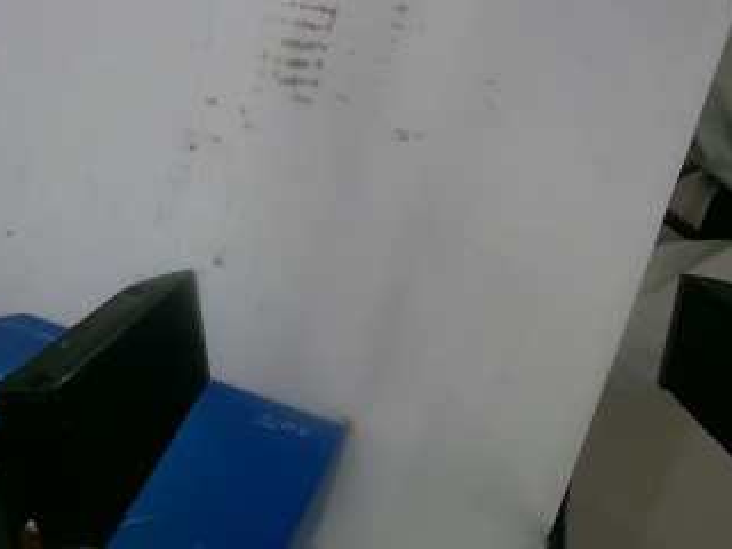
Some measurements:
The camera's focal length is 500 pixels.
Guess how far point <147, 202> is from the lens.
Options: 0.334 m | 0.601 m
0.334 m

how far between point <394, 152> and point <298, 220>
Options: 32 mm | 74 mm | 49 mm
74 mm

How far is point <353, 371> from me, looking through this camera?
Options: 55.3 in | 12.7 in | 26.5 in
12.7 in

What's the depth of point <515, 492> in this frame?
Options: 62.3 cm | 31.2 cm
31.2 cm

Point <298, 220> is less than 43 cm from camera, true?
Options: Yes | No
Yes

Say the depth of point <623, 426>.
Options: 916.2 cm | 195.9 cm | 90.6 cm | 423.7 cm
90.6 cm

